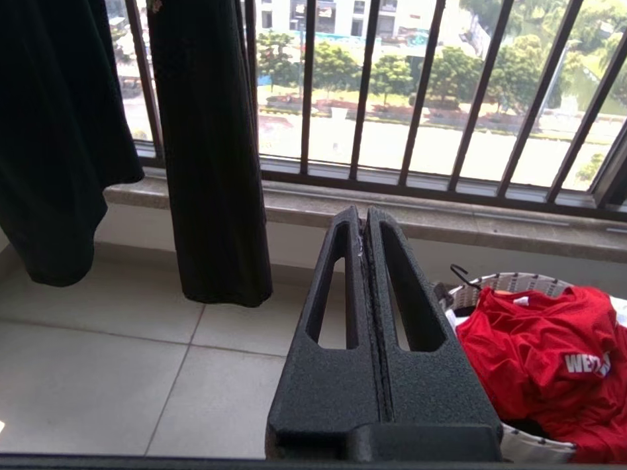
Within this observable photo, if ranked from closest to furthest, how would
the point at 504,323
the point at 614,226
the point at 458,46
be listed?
the point at 504,323, the point at 458,46, the point at 614,226

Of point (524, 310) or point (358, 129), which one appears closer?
point (524, 310)

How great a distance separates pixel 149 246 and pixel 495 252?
3.016ft

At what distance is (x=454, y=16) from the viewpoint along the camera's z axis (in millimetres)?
846

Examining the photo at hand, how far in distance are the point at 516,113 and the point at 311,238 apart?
56.2 cm

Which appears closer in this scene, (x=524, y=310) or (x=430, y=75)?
(x=524, y=310)

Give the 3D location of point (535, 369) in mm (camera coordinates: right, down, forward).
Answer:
(334, 203, 633)

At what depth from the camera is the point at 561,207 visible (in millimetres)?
1052

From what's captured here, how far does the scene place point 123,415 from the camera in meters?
0.918

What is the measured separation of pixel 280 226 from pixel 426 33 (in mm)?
543

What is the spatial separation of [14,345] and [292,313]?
26.19 inches

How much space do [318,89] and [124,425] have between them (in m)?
0.843

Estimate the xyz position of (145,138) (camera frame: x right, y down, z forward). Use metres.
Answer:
(-0.434, -0.249, 1.121)

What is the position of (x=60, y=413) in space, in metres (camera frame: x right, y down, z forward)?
(-0.537, 0.380, 0.913)

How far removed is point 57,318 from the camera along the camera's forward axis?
1.085 metres

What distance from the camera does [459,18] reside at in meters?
0.849

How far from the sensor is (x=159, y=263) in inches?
48.02

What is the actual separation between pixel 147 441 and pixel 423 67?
97.0cm

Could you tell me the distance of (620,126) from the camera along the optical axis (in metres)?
0.968

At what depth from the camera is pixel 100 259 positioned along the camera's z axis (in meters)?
1.238

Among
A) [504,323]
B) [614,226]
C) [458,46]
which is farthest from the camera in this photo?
[614,226]

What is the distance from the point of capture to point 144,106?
105.1 cm

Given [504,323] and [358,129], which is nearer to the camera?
[504,323]
